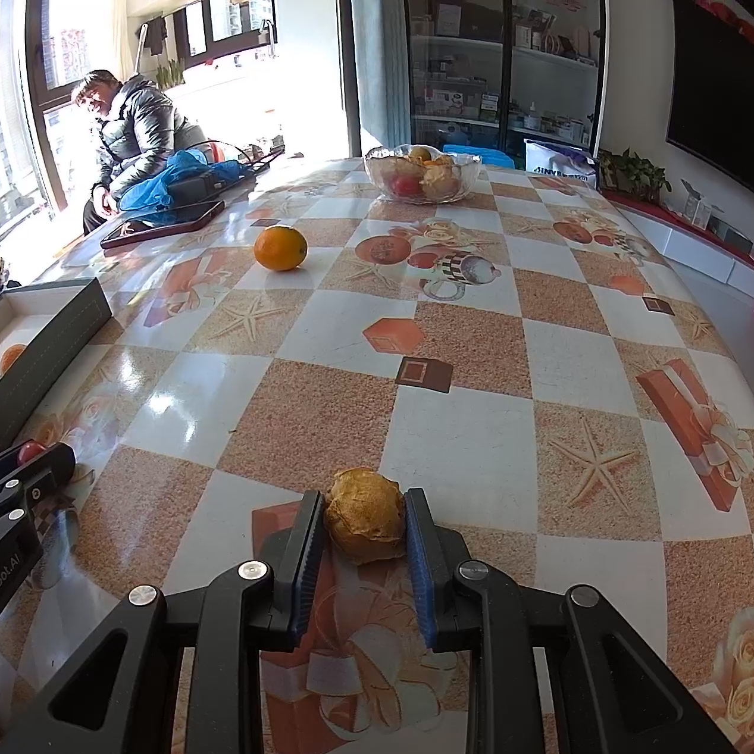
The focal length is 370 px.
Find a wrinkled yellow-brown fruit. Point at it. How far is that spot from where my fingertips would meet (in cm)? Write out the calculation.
Where the fingertips would meet: at (367, 508), depth ~ 12.9 cm
Wrinkled yellow-brown fruit: at (365, 503), depth ~ 10.3 cm
Forward = object depth - fingertip depth = 10.3 - 12.9 = -2.6 cm
Right of the fingertips ~ -0.1 cm
Down from the fingertips ~ -0.9 cm
Distance = sqrt(forward**2 + right**2 + down**2) = sqrt((-2.6)**2 + (-0.1)**2 + (-0.9)**2) = 2.8 cm
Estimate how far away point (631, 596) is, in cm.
9.6
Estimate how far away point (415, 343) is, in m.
0.19
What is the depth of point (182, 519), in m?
0.13
